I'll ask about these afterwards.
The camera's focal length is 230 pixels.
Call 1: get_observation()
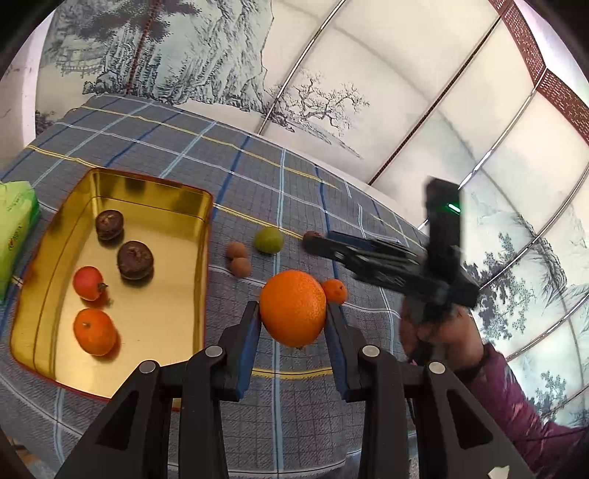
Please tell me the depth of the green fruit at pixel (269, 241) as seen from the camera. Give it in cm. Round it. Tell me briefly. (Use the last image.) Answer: Roughly 29 cm.
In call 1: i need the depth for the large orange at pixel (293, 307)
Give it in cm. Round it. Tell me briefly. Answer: Roughly 10 cm.
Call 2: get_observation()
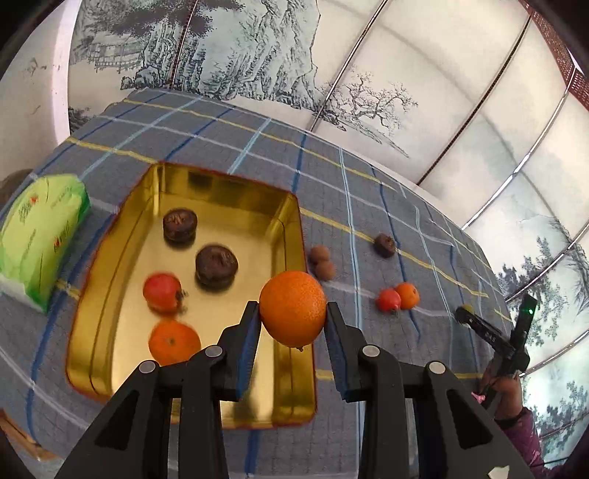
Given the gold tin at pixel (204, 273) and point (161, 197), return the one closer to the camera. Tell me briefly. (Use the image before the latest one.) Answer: Closer: the gold tin at pixel (204, 273)
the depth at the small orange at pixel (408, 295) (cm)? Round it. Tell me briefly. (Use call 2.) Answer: About 27 cm from the camera.
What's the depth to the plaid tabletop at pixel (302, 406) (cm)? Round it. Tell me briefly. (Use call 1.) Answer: About 19 cm.
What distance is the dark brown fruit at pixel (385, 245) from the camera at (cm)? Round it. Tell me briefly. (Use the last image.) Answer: I'd say 33 cm.
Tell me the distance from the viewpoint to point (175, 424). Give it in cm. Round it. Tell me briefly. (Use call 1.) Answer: That's 13 cm.
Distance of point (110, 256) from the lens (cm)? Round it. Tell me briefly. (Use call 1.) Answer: Its depth is about 19 cm.
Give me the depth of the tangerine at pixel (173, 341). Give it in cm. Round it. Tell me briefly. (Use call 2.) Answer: 13 cm or so.
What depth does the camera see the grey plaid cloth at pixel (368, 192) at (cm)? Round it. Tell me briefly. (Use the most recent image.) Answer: The depth is 47 cm.
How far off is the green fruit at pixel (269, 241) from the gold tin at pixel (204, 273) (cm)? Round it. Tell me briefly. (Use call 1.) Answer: ~11 cm
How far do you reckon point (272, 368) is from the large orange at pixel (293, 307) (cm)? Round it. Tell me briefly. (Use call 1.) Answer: I get 15 cm.
